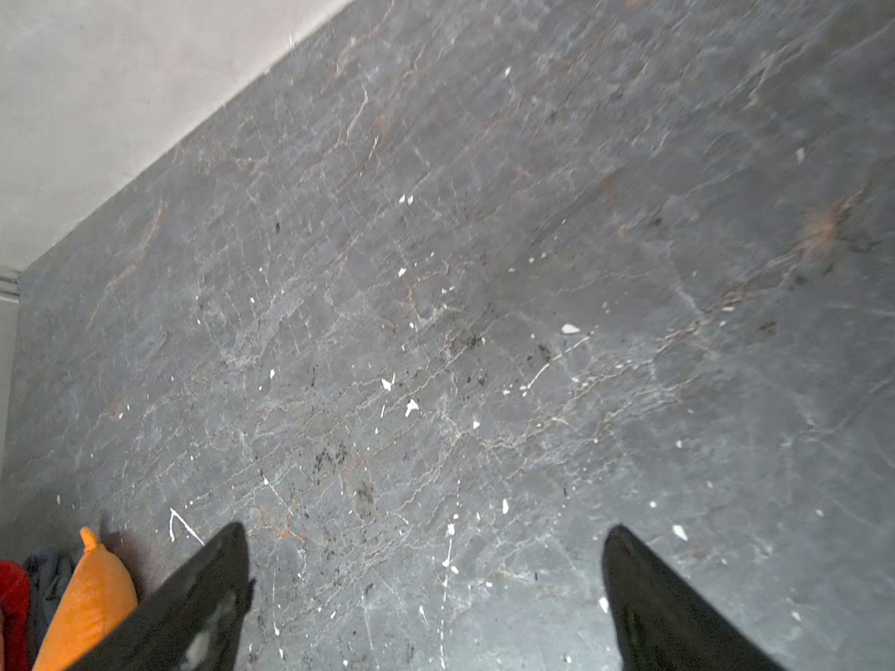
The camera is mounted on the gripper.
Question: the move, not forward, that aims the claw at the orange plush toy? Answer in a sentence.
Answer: To center the orange plush toy on the tool axis, the gripper moves 10.0 in to the left and 9.5 in down.

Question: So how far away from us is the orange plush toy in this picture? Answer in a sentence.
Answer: Seen from the camera, the orange plush toy lies at a depth of 12.4 in.

